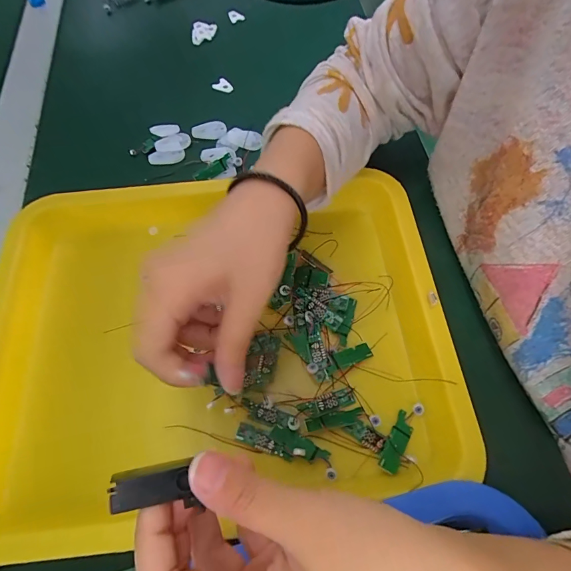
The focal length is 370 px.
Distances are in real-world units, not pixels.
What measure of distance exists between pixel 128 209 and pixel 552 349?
0.336 metres

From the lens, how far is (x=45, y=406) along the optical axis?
28.7 cm

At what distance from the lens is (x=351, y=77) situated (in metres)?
0.279

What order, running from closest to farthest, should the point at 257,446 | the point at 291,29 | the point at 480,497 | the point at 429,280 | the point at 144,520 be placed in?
the point at 144,520 < the point at 480,497 < the point at 257,446 < the point at 429,280 < the point at 291,29

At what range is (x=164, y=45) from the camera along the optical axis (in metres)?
0.489

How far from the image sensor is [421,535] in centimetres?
14.7

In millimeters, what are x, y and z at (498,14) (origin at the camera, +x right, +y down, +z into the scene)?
(111, -140, 193)

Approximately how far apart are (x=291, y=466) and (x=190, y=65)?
504 mm

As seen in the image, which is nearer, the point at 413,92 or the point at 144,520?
the point at 144,520

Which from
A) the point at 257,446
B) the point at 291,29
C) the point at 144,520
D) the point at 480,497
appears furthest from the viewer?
the point at 291,29

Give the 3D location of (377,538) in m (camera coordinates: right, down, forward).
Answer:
(0.034, 0.094, 0.139)

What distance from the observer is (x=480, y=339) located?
0.949 feet

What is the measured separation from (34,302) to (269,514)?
0.280 m

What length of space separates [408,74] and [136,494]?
29.7 centimetres

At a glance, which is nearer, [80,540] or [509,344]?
[80,540]

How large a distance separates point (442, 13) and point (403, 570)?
28.1cm

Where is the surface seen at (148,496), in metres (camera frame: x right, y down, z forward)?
(-0.053, 0.081, 0.144)

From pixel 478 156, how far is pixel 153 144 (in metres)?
0.305

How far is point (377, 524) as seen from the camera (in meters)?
0.144

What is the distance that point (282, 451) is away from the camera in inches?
9.93

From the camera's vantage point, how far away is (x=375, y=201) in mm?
320

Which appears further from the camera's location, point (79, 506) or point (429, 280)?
point (429, 280)

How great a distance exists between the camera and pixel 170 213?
0.332m
